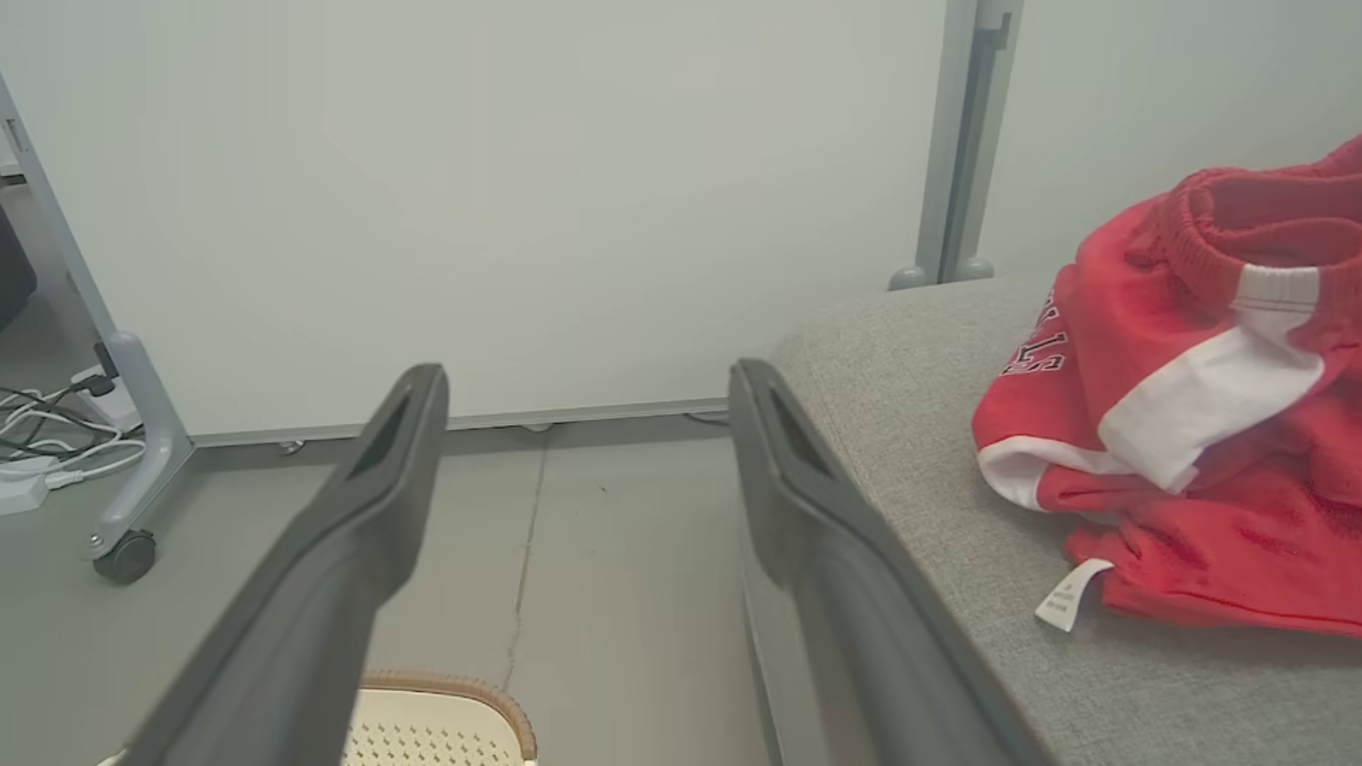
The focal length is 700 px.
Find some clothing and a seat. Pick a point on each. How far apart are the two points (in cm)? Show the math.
Clothing: pixel (1246, 393), depth ≈ 23.2 cm
Seat: pixel (920, 436), depth ≈ 37.5 cm
Difference across the image ≈ 5.8 cm
Depth difference = 37.5 - 23.2 = 14.3 cm
Straight-line distance = √(difference across the image² + depth difference²) = √(5.8² + 14.3²) = 15.4 cm
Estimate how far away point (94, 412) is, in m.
1.136
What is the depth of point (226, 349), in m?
0.864
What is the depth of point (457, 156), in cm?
73.9
